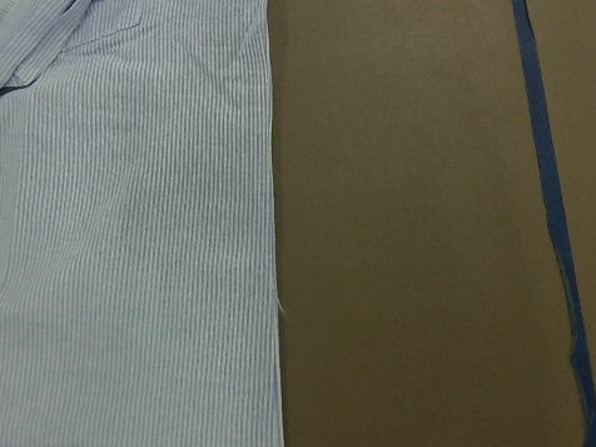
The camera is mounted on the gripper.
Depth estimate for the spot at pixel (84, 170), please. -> 33.7 centimeters
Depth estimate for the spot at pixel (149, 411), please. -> 29.5 centimeters
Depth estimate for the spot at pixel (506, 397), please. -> 28.3 centimeters
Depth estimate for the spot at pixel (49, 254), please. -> 32.2 centimeters
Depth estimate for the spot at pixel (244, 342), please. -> 30.0 centimeters
